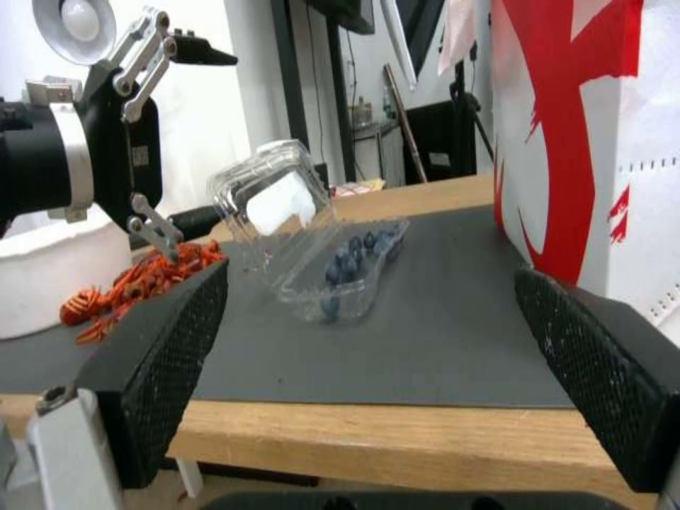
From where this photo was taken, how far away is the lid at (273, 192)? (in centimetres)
roughly 38.2 centimetres
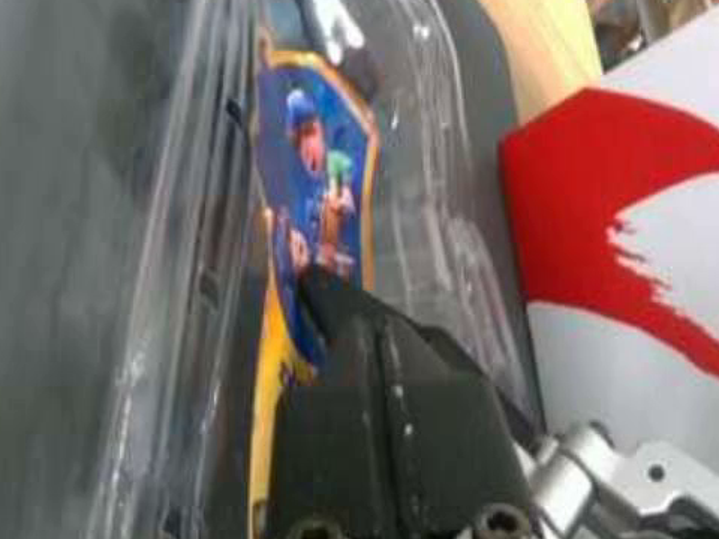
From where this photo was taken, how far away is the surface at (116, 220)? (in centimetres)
roughly 15.0 centimetres
